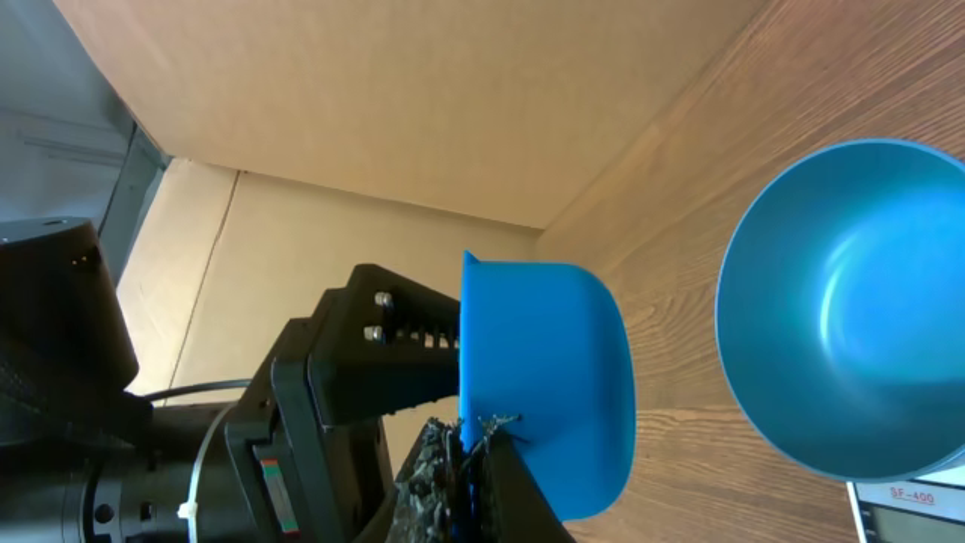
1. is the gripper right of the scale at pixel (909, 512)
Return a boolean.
False
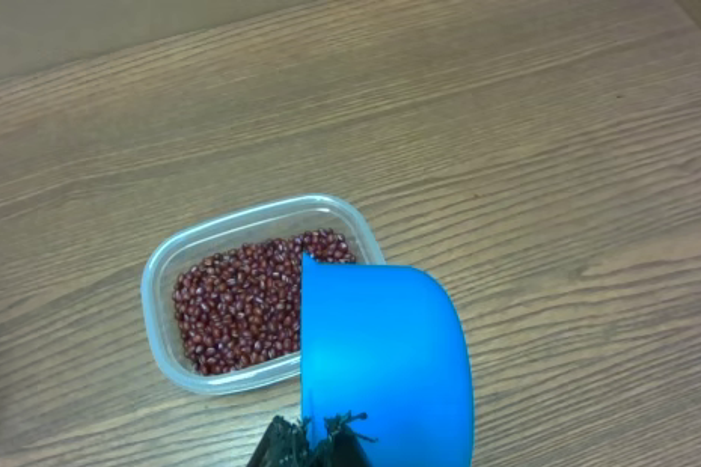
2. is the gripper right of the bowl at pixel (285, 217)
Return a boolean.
True
